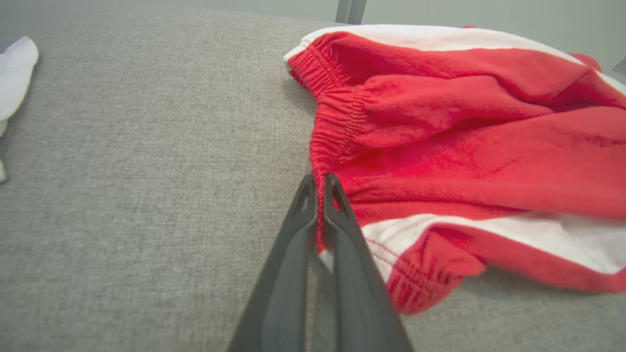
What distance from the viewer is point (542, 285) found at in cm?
10.4

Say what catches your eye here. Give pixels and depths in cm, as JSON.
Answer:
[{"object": "garment", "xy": [464, 146], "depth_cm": 12.6}]

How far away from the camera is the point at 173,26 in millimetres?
208

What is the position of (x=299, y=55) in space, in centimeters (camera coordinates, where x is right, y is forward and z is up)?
(-0.8, 14.2, 6.6)

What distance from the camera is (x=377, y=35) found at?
0.145 m

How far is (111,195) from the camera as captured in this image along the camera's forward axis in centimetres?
10.3

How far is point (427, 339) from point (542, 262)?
0.059 metres

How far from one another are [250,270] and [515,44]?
0.670ft

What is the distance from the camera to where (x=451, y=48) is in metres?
0.145

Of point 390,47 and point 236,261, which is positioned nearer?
point 236,261

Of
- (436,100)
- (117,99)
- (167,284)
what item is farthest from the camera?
(117,99)

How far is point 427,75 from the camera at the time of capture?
0.133 m

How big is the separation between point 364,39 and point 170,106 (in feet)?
0.392

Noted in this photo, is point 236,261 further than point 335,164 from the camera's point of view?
No

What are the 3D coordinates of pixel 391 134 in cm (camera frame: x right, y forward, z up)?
(4.0, 12.2, 1.7)

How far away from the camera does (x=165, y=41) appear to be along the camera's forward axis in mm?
187

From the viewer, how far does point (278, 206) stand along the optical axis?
0.362 feet

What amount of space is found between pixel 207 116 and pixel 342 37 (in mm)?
90
